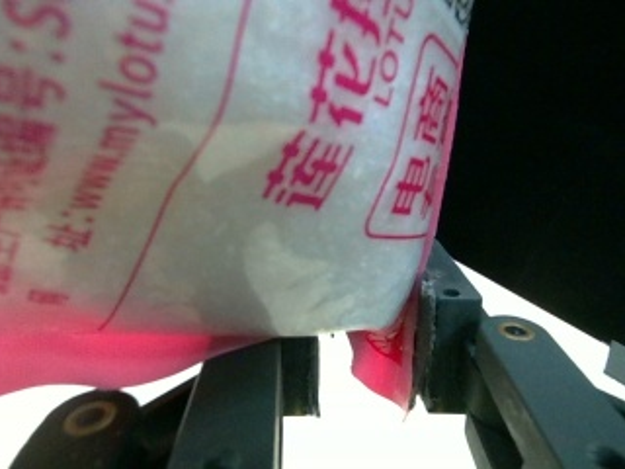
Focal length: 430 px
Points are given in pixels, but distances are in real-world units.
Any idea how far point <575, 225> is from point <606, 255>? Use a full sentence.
In the real scene, point <575, 225> and point <606, 255> are separated by 2.8 cm, point to point.
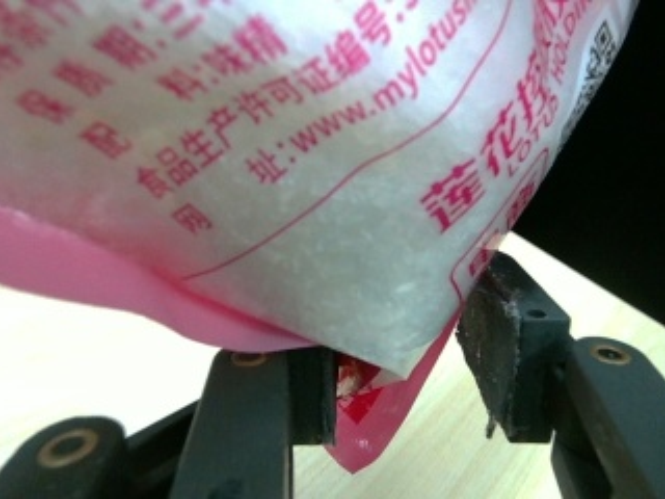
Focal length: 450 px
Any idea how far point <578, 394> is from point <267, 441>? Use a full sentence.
In the real scene, point <578, 394> and point <267, 441> are separated by 4.5 cm, point to point.
